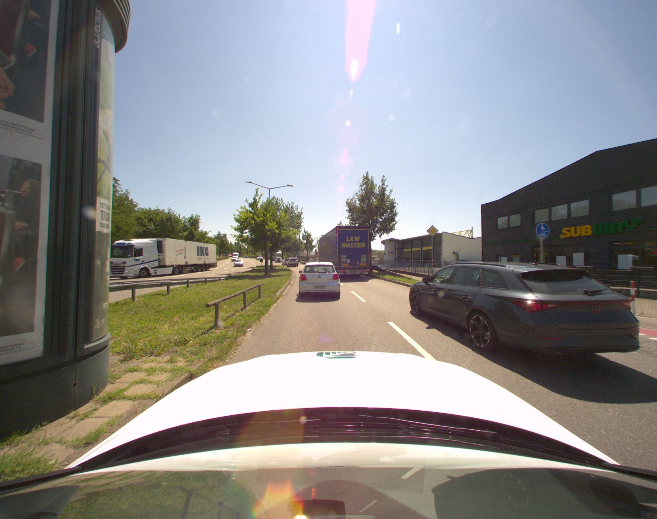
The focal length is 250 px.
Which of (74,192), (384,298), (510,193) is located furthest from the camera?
(510,193)

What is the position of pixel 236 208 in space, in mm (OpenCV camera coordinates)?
(-8257, -4161, 21105)

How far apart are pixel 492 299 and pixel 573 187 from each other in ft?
64.0

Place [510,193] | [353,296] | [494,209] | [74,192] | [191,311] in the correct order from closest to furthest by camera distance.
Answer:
[74,192] → [191,311] → [353,296] → [510,193] → [494,209]

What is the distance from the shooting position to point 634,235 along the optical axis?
540 inches

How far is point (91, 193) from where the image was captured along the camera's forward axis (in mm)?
2404

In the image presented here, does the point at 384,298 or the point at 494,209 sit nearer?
the point at 384,298

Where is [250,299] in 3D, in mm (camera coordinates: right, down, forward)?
(-3025, 1510, 8988)

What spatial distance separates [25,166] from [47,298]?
1.11 m

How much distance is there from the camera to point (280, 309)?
7460mm

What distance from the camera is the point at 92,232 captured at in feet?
8.02

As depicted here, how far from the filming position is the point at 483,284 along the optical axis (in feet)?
13.7

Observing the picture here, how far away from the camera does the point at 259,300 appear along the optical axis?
845 cm

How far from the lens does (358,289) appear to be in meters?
12.5

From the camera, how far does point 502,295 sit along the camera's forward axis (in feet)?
12.0

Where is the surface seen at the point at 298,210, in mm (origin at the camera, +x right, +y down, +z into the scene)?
(-4648, -6369, 33431)

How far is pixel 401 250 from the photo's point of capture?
48673mm

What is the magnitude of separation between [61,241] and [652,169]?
22738mm

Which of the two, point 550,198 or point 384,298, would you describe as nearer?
point 384,298

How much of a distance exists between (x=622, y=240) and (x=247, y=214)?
26.5 meters

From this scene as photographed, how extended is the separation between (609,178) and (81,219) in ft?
75.9

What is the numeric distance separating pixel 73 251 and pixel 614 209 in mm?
22987

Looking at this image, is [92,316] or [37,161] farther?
[92,316]
